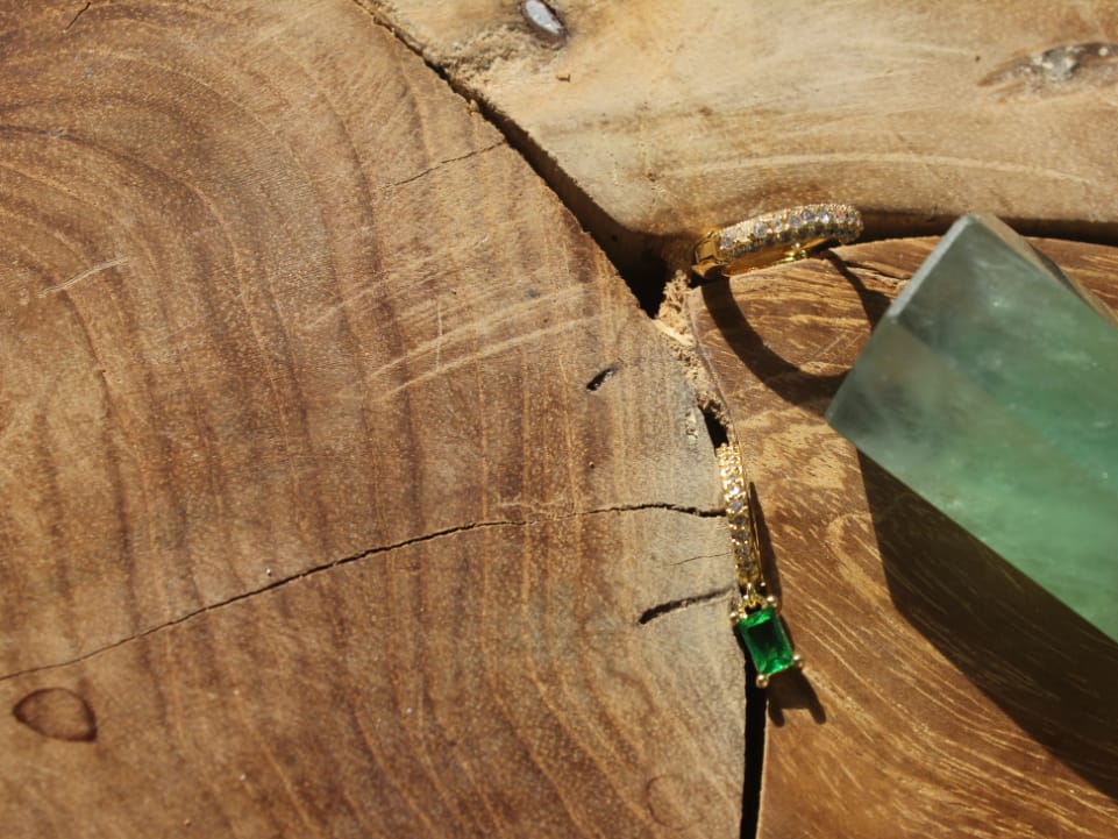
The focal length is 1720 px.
Prompt: How far from the camera would you say the gold earring hoop @ x=775, y=239 is?
Response: 12.8 centimeters

Prompt: Depth to the spot at pixel x=646, y=148, please.
Response: 13.2 centimeters

Prompt: Give me the range from the camera to the spot at pixel x=681, y=595.
Response: 12.6 centimeters

Prompt: Find the distance between the spot at pixel x=781, y=520 and the camera.
Response: 12.9 centimeters

